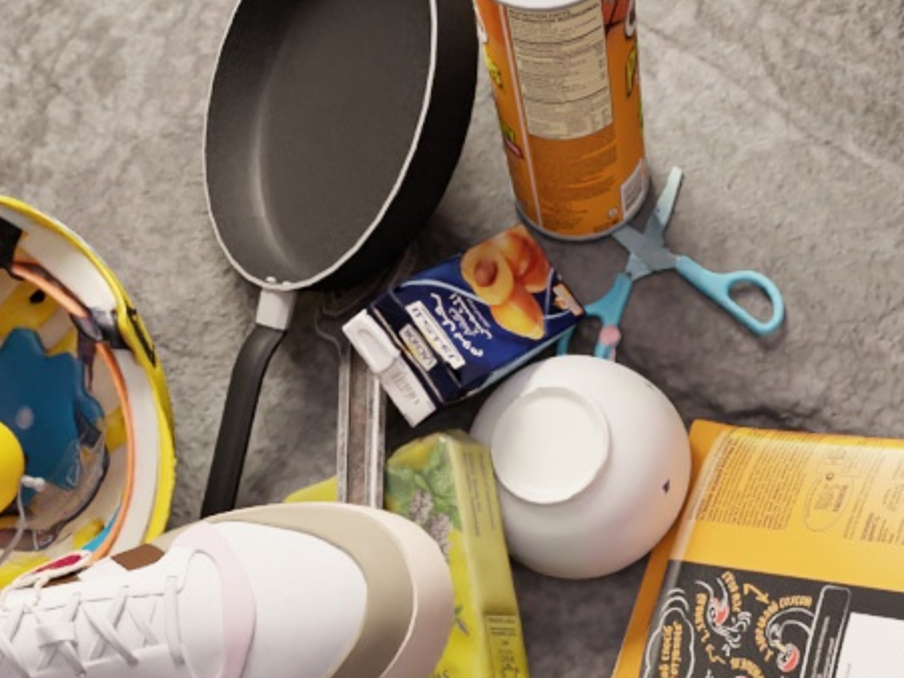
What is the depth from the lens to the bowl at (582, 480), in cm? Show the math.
Edge pixels: (582, 356), (582, 580)
Actual size across the view ≈ 11.1 cm
Size in the image = 580 - 356 = 224 px
Focal length ≈ 1840 px
Distance = focal length · actual size / size in the image = 1840 · 11.1 / 224 = 91.2 cm
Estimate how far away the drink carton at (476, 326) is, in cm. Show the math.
Edge pixels: (377, 383), (554, 267)
Actual size across the view ≈ 10.6 cm
Size in the image = √((554 - 377)² + (383 - 267)²) = 212 px
Distance = focal length · actual size / size in the image = 1840 · 10.6 / 212 = 92.0 cm
